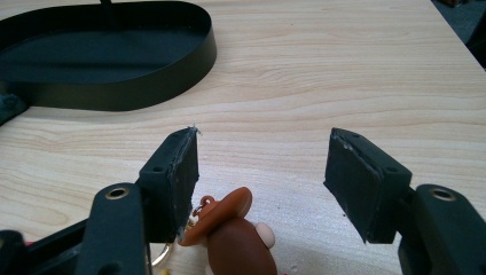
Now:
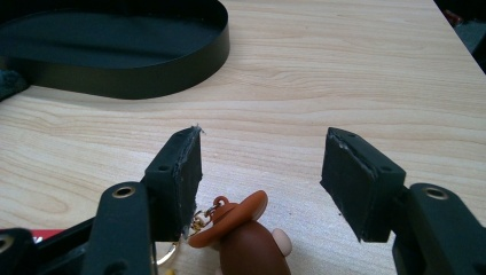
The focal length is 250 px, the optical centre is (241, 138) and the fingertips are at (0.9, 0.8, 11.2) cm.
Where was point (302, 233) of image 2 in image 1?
[290, 225]
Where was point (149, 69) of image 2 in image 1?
[141, 79]
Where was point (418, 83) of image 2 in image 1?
[404, 69]
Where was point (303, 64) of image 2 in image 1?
[288, 61]
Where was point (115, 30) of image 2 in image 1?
[107, 46]
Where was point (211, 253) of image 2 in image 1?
[202, 251]
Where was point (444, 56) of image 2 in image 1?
[429, 40]
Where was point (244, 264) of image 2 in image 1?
[229, 258]
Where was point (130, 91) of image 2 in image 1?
[123, 103]
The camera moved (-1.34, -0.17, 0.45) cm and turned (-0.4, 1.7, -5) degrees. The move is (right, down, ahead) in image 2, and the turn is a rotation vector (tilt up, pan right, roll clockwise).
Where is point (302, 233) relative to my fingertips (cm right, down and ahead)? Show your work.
In image 1: (290, 225)
Lens distortion: small
With the camera's turn undone = (290, 225) rotated by (0.4, -1.7, 5) degrees = (275, 226)
Shift in x = 275 - 302 = -27 px
Pixels from centre = 275 - 241 = 34 px
Depth = (focal length · move right - pixels from centre · move ahead) / shift = (250 · (-1.34) - 34 · 0.45) / (-27) = (-335 - 15.3) / (-27) = -350.3 / (-27) = 13.0 cm
Right of the camera = (x - centre x) · depth / focal length = (302 - 241) · 13.0 / 250 = 3.2 cm
Down from the camera = (y - centre y) · depth / focal length = (233 - 138) · 13.0 / 250 = 4.9 cm
Offset = (right, down, depth) - fingertips = (3.2, 4.9, 13.0) - (0.9, 0.8, 11.2) = (2.3, 4.1, 1.8) cm
Between the fingers? no
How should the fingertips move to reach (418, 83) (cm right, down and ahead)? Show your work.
In image 1: (404, 69)
Lens distortion: small
With the camera's turn undone = (404, 69) rotated by (0.4, -1.7, 5) degrees = (399, 82)
Shift in x = 399 - 418 = -19 px
Pixels from centre = 399 - 241 = 158 px
Depth = (focal length · move right - pixels from centre · move ahead) / shift = (250 · (-1.34) - 158 · 0.45) / (-19) = (-335 - 71.1) / (-19) = -406.1 / (-19) = 21.4 cm
Right of the camera ≈ 15.4 cm
Down from the camera ≈ -4.8 cm
Offset = (right, down, depth) - fingertips = (15.4, -4.8, 21.4) - (0.9, 0.8, 11.2) = (14.5, -5.6, 10.2) cm
Between the fingers? no
